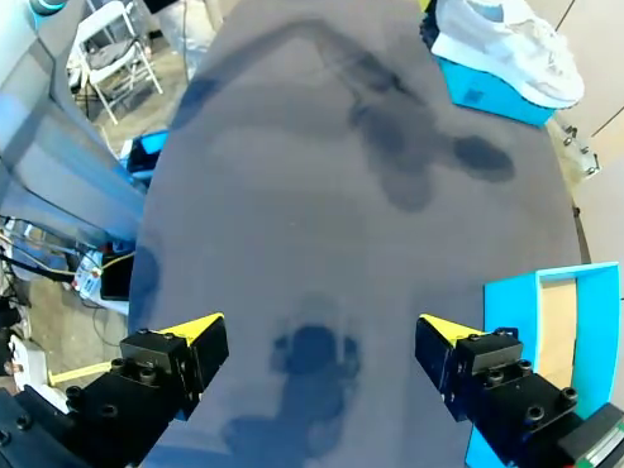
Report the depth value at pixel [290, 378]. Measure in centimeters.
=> 37.2 centimeters.
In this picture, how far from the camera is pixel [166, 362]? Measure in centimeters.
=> 6.7 centimeters.
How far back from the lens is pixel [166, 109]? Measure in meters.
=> 1.477 meters.
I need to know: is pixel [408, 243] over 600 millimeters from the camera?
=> No.
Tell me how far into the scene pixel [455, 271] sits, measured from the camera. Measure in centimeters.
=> 40.7 centimeters.
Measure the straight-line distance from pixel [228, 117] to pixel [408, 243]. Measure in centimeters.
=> 43.5 centimeters.
